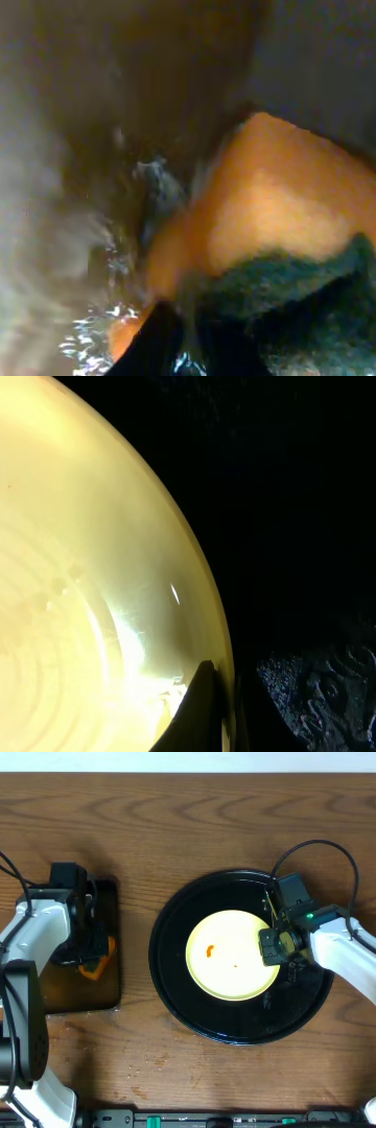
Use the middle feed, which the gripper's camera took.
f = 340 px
What depth does the camera see the spot at pixel <119, 546> at in cm? A rough figure will do. Leave out the unit.

10

Range to the plate at <23, 564> in cm? A rough figure will do. Leave out the unit.

11

So how far away from us is the spot at pixel <212, 572> in this picture in cm? A rough figure will do. Leave out the unit.

10

